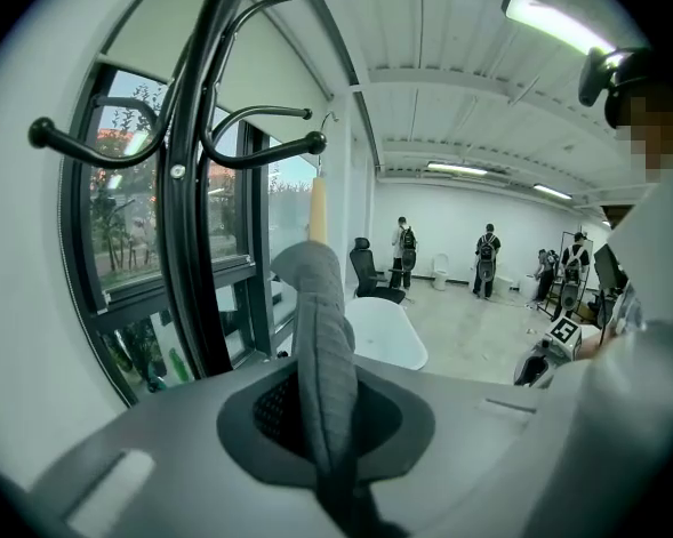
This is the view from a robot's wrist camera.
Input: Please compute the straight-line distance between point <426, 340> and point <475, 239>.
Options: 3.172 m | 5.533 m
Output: 3.172 m
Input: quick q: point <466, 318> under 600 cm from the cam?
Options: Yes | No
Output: Yes
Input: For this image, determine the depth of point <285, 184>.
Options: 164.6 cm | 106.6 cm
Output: 106.6 cm
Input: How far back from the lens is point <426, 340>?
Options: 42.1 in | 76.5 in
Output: 76.5 in
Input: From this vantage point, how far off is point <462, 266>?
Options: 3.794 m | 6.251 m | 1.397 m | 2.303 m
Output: 3.794 m
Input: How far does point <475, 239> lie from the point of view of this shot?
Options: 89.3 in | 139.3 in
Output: 139.3 in
